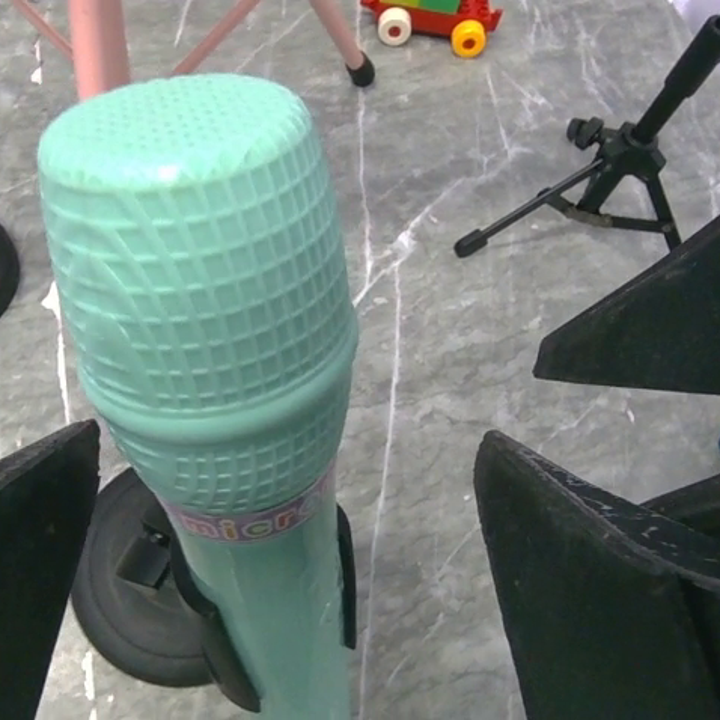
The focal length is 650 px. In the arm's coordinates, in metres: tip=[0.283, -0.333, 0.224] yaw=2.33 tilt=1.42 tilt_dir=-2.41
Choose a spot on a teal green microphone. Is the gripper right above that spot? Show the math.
Teal green microphone: at (196, 286)
Where the gripper would land: (286, 441)
Gap right in the picture ≈ -0.022 m
Gap up in the picture ≈ -0.013 m (measured parallel to the ground, though from here the point appears above the landing spot)
Picture right, in the arm's axes = (cos(yaw), sin(yaw)) = (cos(2.33), sin(2.33)) = (-0.688, 0.725)
Picture up, in the arm's axes = (-sin(yaw), cos(yaw)) = (-0.725, -0.688)
Move = gap right * picture right + gap up * picture up = -0.022 * (-0.688, 0.725) + (-0.013) * (-0.725, -0.688) = (0.025, -0.007) m
New position = tip + move = (0.283, -0.333) + (0.025, -0.007) = (0.308, -0.340) m
Distance to move = sqrt(0.025^2 + (-0.007)^2) = 0.026 m
Lined up (within 0.02 m)? 0.026 >= 0.02, so no
